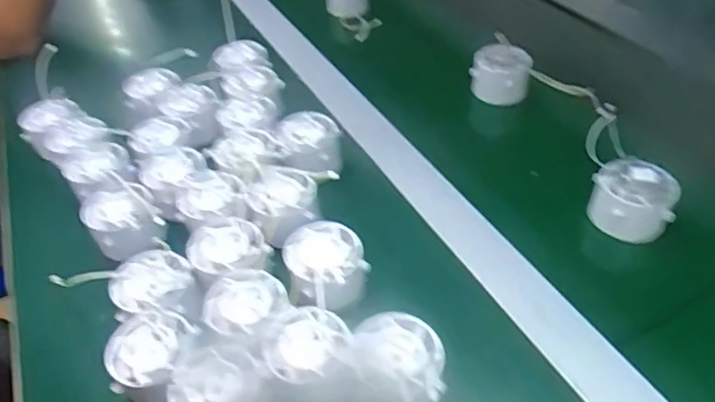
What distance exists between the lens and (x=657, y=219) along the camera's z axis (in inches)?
14.96

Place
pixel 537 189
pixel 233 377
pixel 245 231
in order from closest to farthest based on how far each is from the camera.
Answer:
pixel 233 377, pixel 245 231, pixel 537 189

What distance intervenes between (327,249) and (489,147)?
286 mm

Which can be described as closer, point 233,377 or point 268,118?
point 233,377

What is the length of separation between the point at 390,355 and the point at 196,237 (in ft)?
0.526

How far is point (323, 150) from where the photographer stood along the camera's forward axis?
0.431 m

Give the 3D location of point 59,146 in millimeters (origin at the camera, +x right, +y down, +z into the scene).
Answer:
(-256, -46, 464)

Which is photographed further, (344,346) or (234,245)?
(234,245)

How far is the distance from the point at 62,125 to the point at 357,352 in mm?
358

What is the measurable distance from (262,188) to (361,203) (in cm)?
9.8

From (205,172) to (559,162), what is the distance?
35.5 cm

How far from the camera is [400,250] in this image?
501mm

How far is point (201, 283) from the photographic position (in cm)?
34.6

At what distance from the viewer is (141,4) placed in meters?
0.909

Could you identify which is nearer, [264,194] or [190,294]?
[190,294]

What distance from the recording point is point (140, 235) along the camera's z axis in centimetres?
38.9

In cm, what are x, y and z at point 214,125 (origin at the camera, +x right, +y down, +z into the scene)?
(-12.5, -6.5, 47.3)

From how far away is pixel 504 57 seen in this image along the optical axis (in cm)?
49.9

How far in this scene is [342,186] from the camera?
453 millimetres

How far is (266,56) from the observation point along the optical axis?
547 millimetres

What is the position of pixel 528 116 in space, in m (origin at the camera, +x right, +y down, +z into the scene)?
(0.168, -0.083, 0.538)

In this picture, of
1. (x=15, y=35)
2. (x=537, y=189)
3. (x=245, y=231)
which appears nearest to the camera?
(x=245, y=231)

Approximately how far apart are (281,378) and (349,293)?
7.6 centimetres
